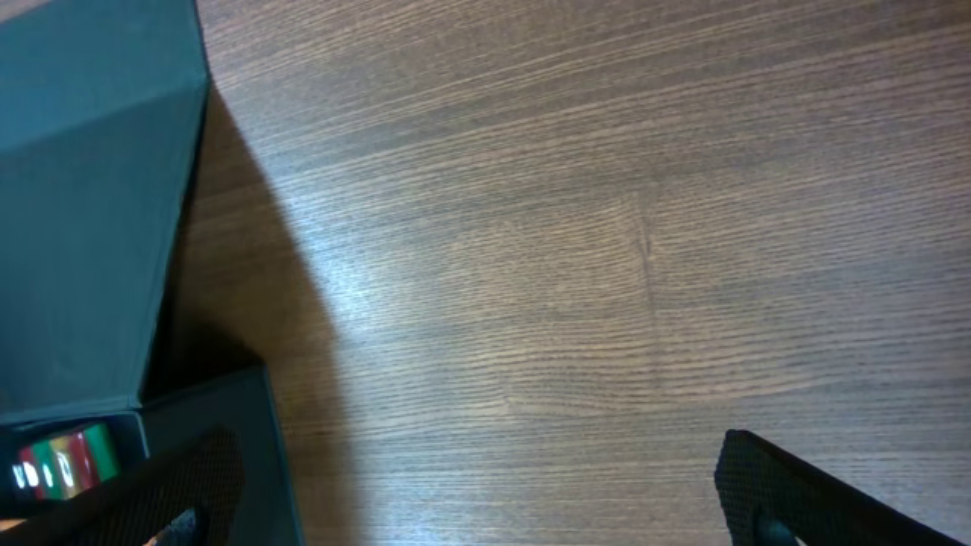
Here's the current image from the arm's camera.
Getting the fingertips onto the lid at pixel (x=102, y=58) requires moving 9.1 inches left, 2.6 inches up and 9.7 inches forward.
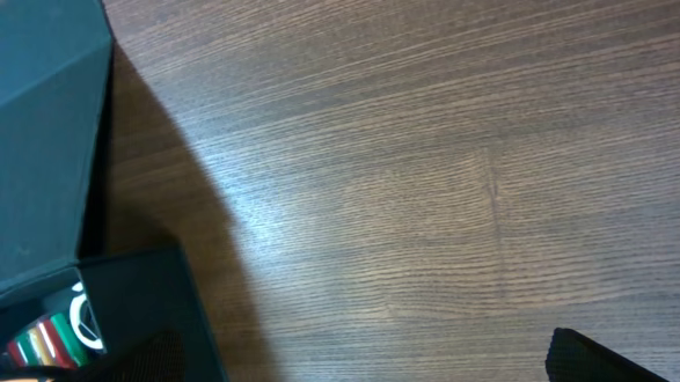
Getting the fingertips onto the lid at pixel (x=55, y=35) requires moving 10.0 inches left, 2.9 inches up and 10.1 inches forward.
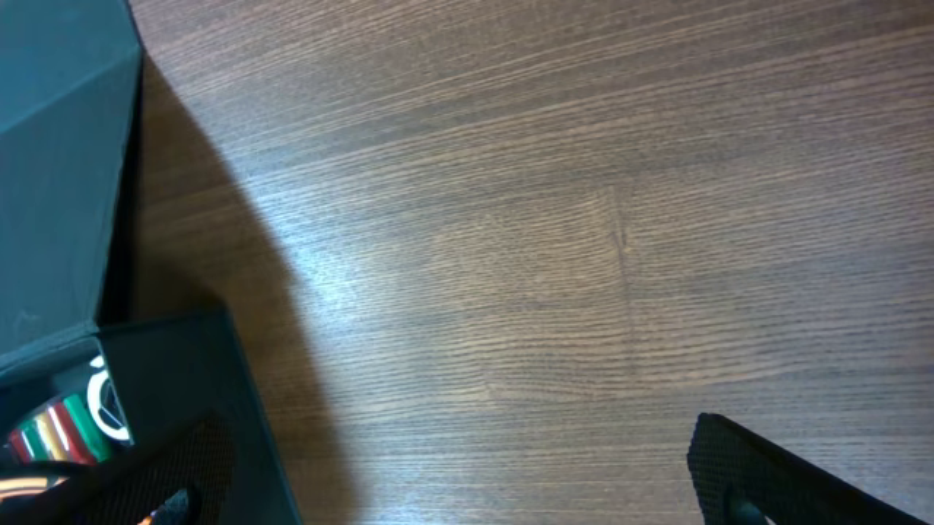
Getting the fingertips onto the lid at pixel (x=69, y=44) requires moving 10.0 inches left, 2.9 inches up and 10.1 inches forward.
